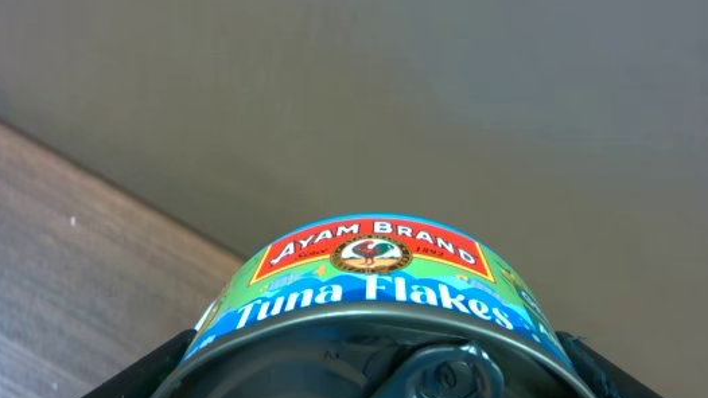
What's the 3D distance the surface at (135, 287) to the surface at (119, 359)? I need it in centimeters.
About 4.1 centimeters
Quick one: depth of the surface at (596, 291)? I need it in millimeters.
About 206 millimeters
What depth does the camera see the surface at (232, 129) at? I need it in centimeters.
About 24.1 centimeters
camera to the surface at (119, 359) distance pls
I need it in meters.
About 0.214 meters
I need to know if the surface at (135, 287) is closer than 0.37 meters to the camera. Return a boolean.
True
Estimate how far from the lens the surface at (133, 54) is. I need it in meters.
About 0.239 meters
